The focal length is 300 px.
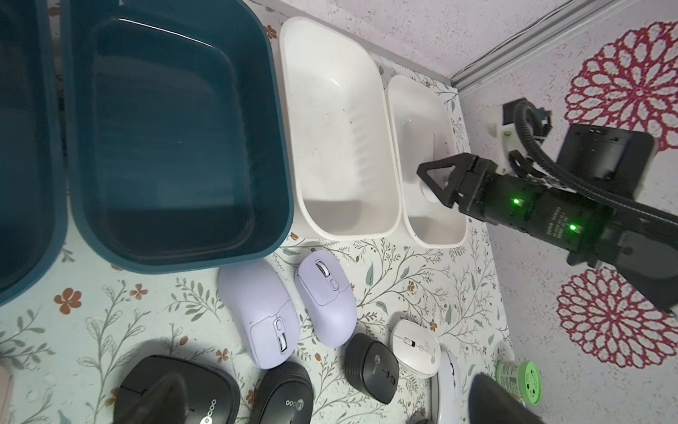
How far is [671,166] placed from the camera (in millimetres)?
519

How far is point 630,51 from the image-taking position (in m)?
0.548

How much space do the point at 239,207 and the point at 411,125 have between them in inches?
13.55

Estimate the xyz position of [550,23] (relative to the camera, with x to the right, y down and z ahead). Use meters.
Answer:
(0.412, -0.344, 0.604)

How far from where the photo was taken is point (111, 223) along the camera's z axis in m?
0.250

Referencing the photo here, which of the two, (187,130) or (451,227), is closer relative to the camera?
(187,130)

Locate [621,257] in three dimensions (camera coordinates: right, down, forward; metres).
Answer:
(0.251, 0.039, 0.272)

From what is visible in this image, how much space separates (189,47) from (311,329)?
1.064 ft

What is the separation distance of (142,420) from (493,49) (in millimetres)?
813

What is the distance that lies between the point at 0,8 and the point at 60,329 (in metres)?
0.241

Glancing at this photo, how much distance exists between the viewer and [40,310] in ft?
0.689

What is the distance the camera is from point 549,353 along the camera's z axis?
0.650m

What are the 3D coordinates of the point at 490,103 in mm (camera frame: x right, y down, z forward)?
(358, -239, 724)

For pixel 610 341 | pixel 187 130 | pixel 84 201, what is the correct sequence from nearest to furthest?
1. pixel 84 201
2. pixel 187 130
3. pixel 610 341

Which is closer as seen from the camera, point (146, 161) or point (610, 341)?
point (146, 161)

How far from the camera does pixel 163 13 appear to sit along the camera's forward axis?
294mm

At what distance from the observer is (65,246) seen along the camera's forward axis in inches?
8.94

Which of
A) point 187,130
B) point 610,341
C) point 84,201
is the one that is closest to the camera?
point 84,201

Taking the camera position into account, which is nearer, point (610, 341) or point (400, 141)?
point (400, 141)

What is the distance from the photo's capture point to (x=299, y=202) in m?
0.297

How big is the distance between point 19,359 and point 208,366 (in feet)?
0.412

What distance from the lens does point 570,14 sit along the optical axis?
0.582 meters

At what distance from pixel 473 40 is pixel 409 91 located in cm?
26.4
